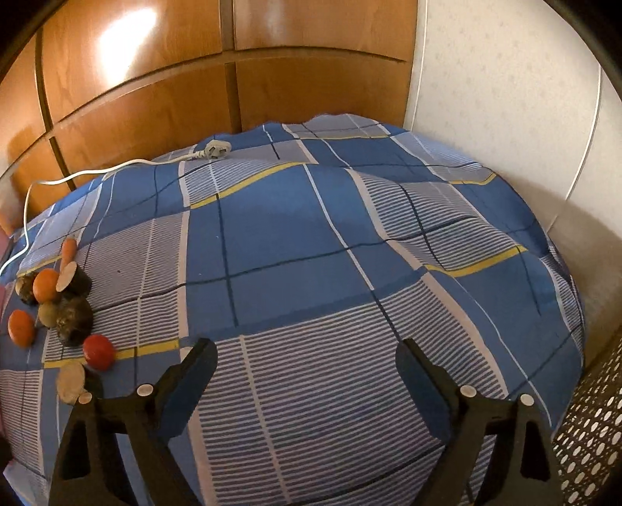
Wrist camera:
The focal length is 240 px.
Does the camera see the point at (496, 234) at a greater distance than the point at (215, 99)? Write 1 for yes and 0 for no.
0
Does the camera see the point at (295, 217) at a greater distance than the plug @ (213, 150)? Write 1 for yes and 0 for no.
0
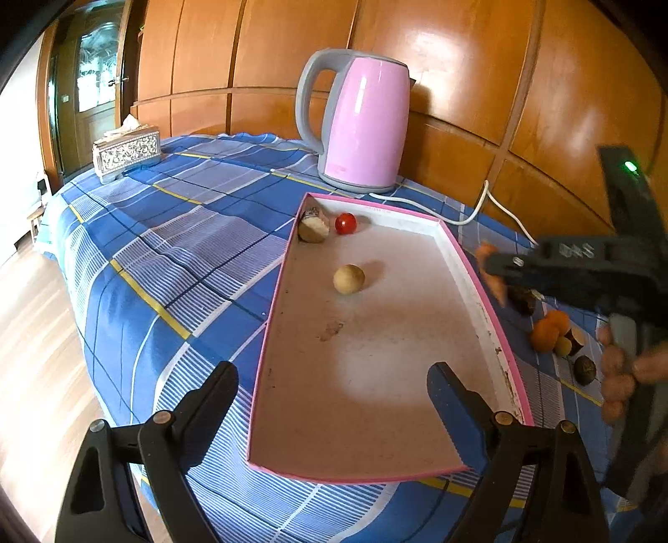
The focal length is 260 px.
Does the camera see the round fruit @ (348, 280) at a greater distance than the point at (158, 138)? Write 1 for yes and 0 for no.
0
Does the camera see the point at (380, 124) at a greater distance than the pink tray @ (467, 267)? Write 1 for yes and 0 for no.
1
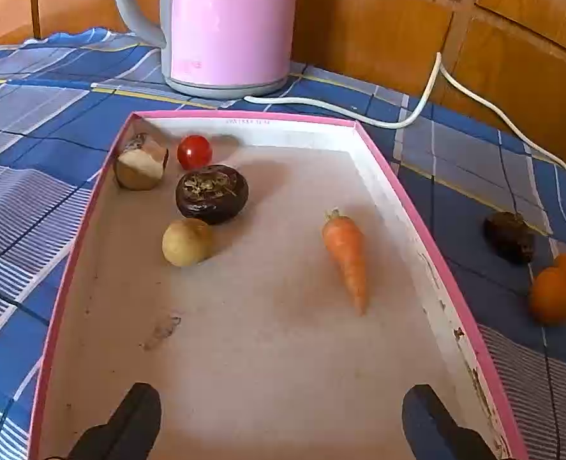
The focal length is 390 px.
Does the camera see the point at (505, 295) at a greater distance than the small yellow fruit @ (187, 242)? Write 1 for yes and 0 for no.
1
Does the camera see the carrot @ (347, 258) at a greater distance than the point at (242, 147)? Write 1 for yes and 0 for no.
0
